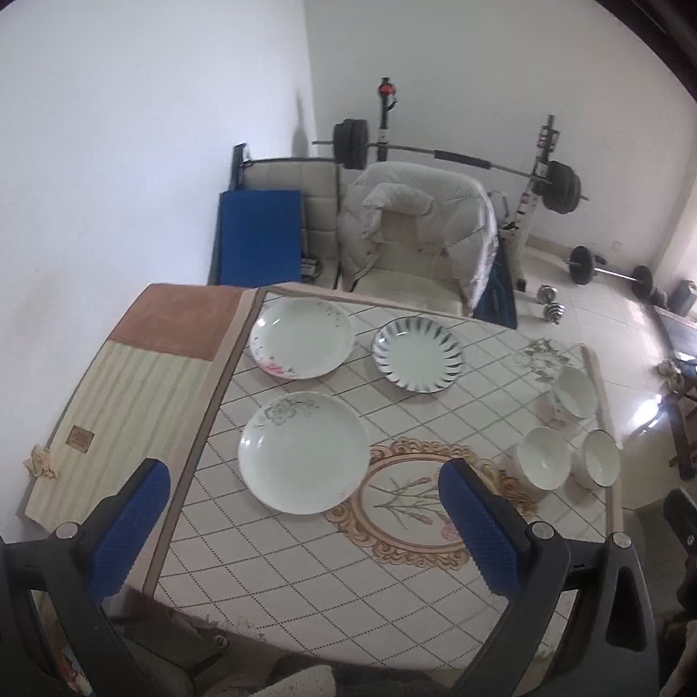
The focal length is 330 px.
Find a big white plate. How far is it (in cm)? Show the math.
Position in the image: (304, 446)
Opposite edges: (246, 484), (361, 422)
Size in the image = √((361 − 246)² + (484 − 422)²) = 131 px
True size ≈ 21.7 cm
Depth = focal length × true size ÷ size in the image = 330 × 21.7 ÷ 131 = 54.7 cm
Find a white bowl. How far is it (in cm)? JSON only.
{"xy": [542, 455], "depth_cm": 46.6}
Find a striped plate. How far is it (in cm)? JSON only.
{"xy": [414, 351], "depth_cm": 62.8}
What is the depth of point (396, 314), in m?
0.691
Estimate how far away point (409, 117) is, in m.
1.550
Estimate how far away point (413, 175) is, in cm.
92.7
